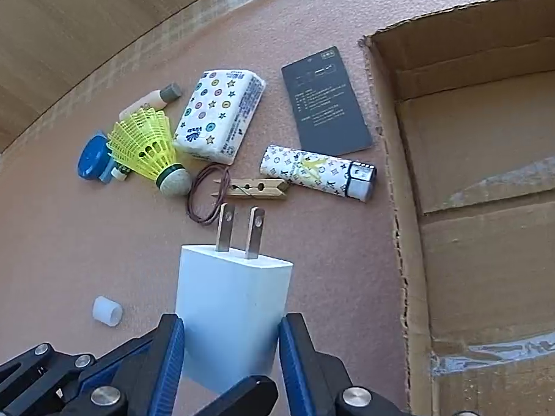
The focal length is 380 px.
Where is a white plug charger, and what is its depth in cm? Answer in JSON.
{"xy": [233, 293], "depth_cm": 11.3}
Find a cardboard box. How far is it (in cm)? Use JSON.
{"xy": [501, 97], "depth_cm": 17.8}
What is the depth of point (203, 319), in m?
0.119
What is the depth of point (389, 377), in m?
0.184
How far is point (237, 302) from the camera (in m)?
0.112
